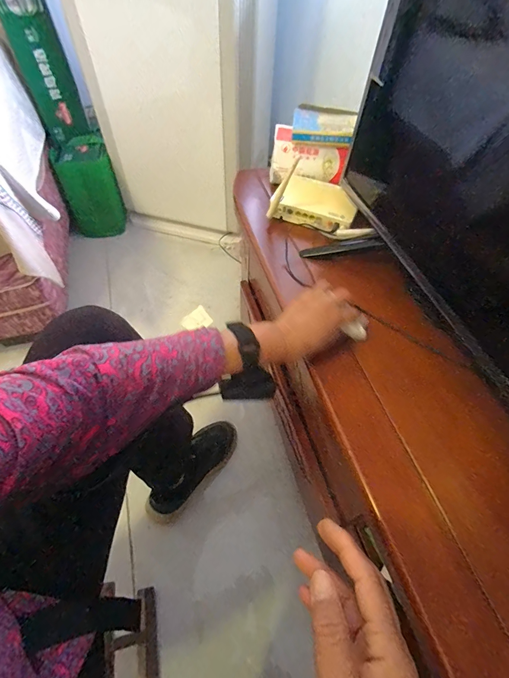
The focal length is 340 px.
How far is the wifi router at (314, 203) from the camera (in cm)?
63.8
